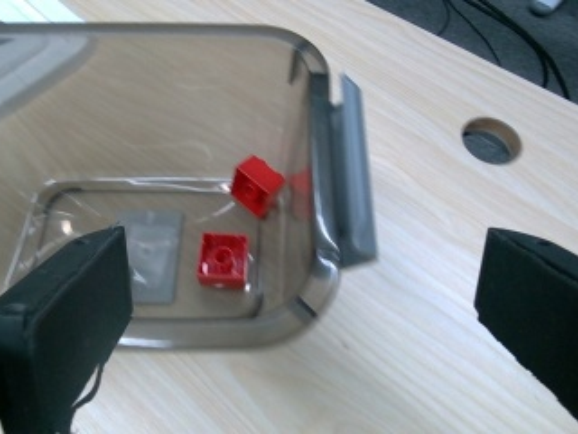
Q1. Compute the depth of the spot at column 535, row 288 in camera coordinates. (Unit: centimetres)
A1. It's about 7.9 centimetres away.

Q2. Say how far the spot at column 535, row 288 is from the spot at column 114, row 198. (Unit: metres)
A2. About 0.292 metres, straight-line.

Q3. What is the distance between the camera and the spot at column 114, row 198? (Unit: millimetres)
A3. Roughly 302 millimetres.

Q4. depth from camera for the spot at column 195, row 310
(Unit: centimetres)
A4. I'd estimate 26.7 centimetres.

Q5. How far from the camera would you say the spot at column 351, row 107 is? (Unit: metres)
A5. The spot at column 351, row 107 sits about 0.183 metres away.

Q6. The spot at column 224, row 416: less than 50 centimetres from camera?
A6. Yes

